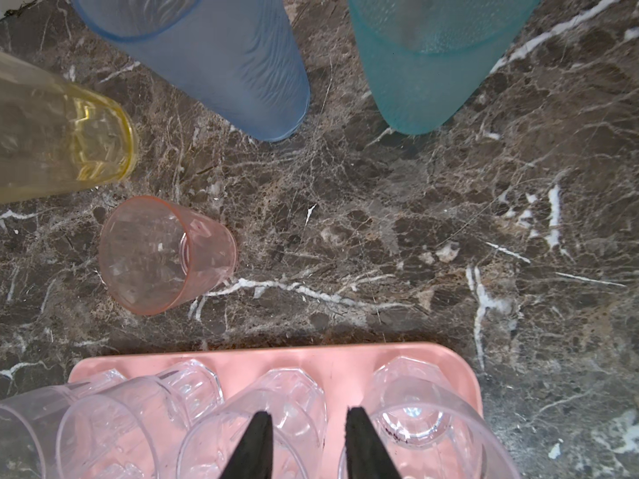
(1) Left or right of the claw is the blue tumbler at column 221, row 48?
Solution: left
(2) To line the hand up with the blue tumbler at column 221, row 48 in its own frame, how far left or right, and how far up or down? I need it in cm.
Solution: 3.7 left, 10.7 up
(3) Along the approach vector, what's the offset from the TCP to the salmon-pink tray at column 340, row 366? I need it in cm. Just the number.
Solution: 11.3
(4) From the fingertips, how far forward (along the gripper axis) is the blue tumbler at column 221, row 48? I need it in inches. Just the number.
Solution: 3.7
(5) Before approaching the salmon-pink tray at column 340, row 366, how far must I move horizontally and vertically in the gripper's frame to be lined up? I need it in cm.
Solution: 2.7 right, 9.2 down
